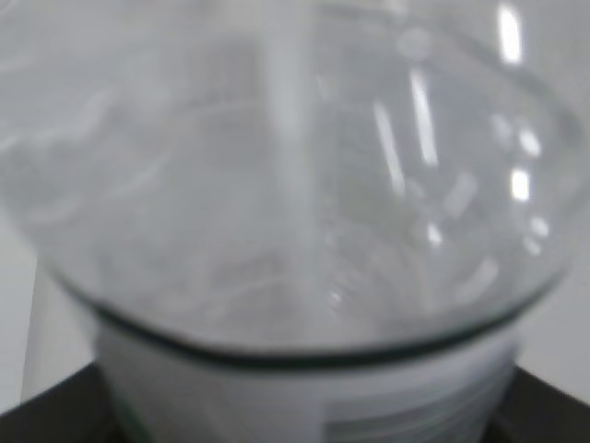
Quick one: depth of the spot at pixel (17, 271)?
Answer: The spot at pixel (17, 271) sits about 409 millimetres away.
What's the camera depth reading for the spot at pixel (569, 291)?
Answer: The spot at pixel (569, 291) sits about 344 millimetres away.
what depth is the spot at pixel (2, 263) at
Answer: I'd say 392 millimetres.
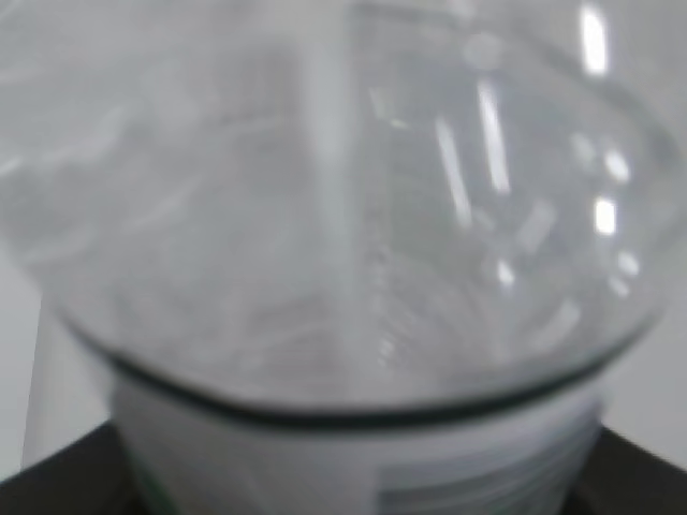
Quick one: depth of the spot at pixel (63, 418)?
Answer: The spot at pixel (63, 418) sits about 403 millimetres away.
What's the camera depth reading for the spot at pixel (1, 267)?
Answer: The spot at pixel (1, 267) sits about 393 millimetres away.
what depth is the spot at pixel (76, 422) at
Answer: I'd say 405 millimetres.
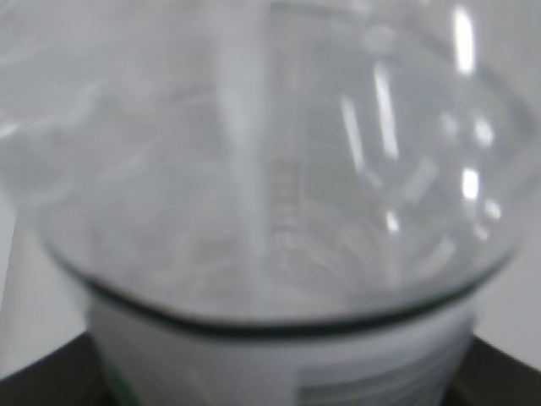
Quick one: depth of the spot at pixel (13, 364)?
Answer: The spot at pixel (13, 364) sits about 389 millimetres away.
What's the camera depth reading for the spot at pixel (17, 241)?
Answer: The spot at pixel (17, 241) sits about 423 millimetres away.
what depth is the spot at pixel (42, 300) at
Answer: I'd say 405 millimetres.
